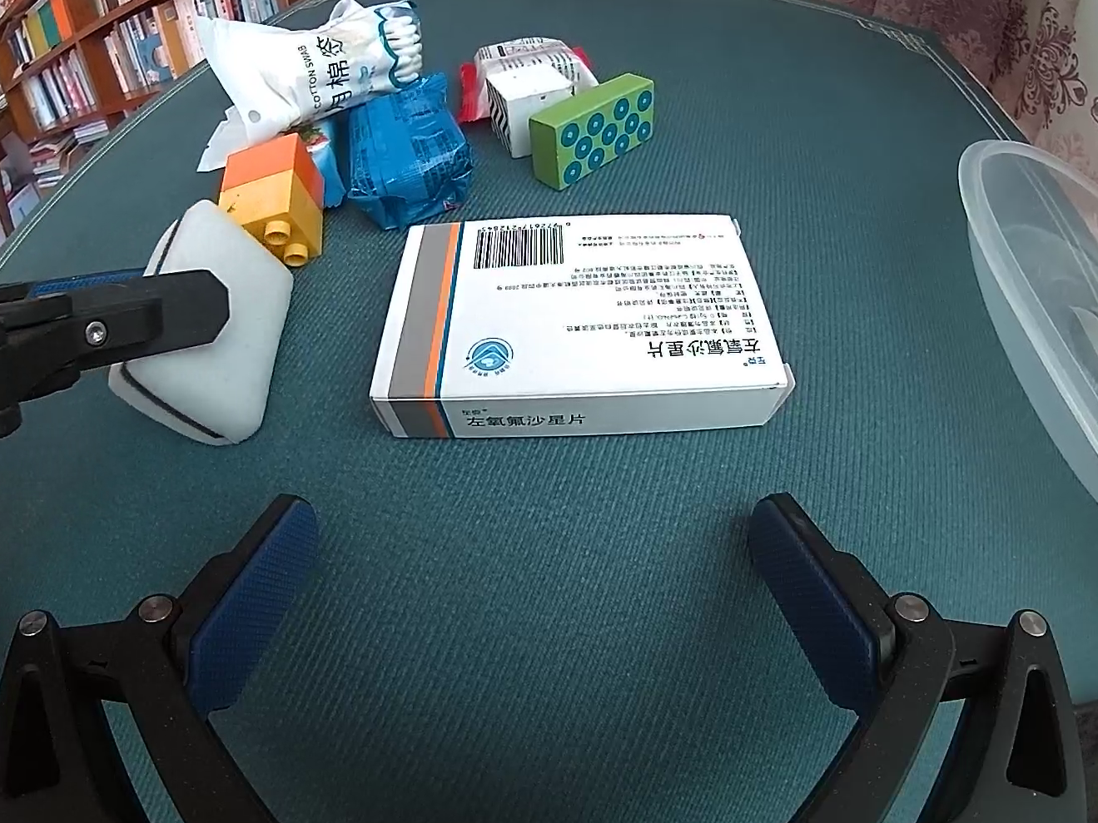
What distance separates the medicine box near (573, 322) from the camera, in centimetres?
about 12.6 cm
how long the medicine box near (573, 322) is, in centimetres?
about 9.9 cm
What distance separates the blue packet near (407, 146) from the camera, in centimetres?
about 17.8 cm
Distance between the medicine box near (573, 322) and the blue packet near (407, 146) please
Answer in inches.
about 4.1 in
